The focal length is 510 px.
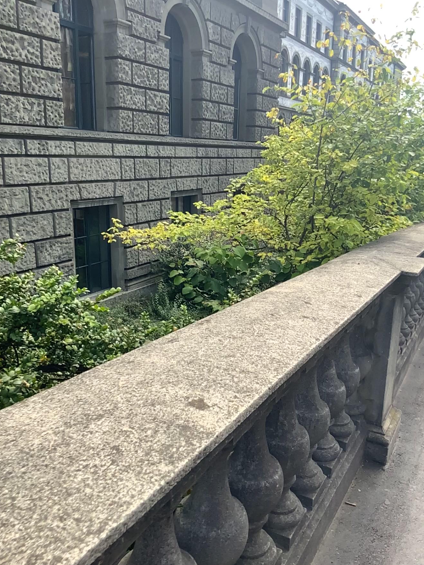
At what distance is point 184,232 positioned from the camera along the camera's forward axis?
402cm

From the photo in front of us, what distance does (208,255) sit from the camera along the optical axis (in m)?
3.81

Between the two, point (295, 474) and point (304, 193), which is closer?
point (295, 474)

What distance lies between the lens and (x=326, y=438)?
215 cm

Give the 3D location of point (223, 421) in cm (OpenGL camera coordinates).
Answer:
(2, -23, -86)

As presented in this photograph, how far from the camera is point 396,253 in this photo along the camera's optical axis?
2592 millimetres

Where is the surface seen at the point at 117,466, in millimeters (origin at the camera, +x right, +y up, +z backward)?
(-128, -250, -693)

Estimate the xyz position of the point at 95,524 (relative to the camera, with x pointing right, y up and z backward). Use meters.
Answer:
(-0.13, -0.28, -0.59)

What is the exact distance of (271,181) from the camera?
3990 millimetres

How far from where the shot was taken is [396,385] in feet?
12.4

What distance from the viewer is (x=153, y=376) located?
993 millimetres

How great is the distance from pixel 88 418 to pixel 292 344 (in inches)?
23.6

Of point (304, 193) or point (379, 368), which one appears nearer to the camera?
point (379, 368)

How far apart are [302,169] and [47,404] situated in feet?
10.6

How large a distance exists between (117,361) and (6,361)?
0.77 metres

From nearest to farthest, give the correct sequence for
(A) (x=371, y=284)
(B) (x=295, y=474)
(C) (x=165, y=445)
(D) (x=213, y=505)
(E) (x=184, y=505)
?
(C) (x=165, y=445), (E) (x=184, y=505), (D) (x=213, y=505), (B) (x=295, y=474), (A) (x=371, y=284)

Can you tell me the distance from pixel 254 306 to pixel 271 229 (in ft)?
7.68

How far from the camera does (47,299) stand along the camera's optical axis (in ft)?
5.49

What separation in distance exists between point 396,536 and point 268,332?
4.65ft

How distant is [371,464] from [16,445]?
2416 mm

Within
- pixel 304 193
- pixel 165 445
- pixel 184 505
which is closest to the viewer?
pixel 165 445

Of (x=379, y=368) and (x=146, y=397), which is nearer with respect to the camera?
(x=146, y=397)

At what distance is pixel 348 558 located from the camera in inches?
79.8
